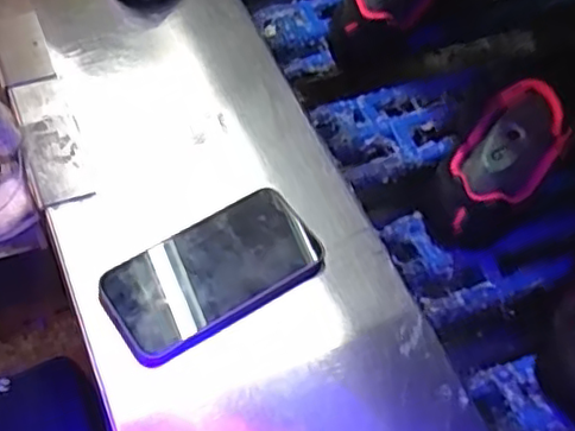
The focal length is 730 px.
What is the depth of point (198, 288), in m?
0.539
